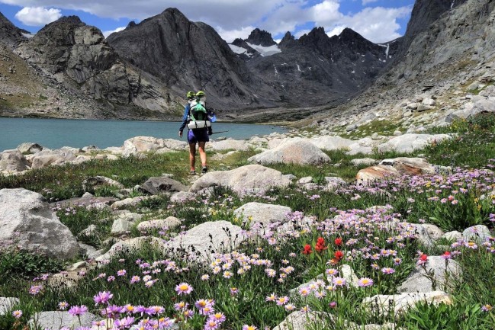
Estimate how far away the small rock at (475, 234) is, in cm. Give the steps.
Edge pixels: (461, 234), (491, 234)
Real span ≈ 37.6 cm
Apparent span = 491 - 461 = 30 px
Focal length ≈ 350 px
Distance from the camera = focal length * real span / apparent span = 350 * 37.6 / 30 = 438.7 cm
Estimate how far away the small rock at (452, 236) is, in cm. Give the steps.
Edge pixels: (442, 237), (461, 235)
Real span ≈ 26.7 cm
Apparent span = sqrt((461 - 442)^2 + (237 - 235)^2) = 19 px
Distance from the camera = focal length * real span / apparent span = 350 * 26.7 / 19 = 491.8 cm
